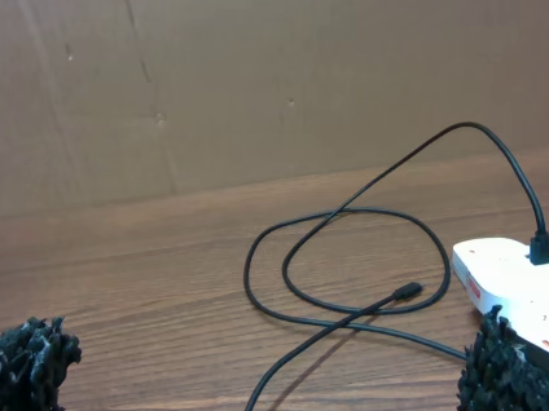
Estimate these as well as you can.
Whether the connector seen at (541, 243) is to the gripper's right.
Yes.
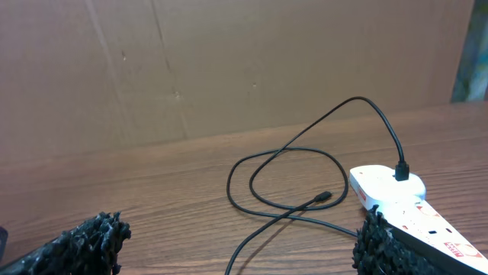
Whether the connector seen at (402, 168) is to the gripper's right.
Yes.
